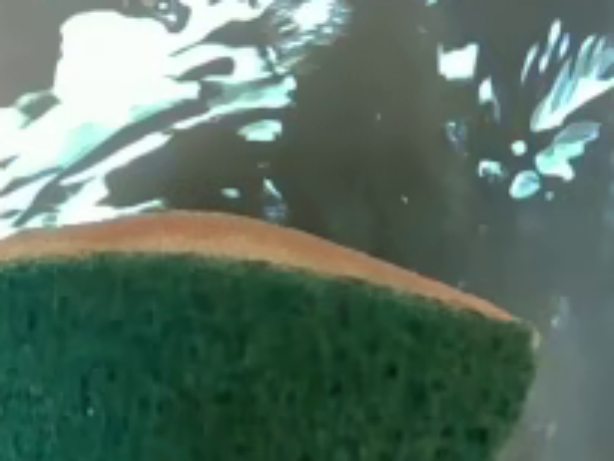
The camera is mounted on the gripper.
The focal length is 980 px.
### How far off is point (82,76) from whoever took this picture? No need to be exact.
16 centimetres, roughly.

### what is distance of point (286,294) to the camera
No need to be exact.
Somewhere near 8 centimetres.

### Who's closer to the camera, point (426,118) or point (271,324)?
Point (271,324) is nearer.

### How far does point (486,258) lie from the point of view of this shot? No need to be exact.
Looks like 17 centimetres.

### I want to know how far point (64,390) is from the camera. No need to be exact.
About 7 centimetres.

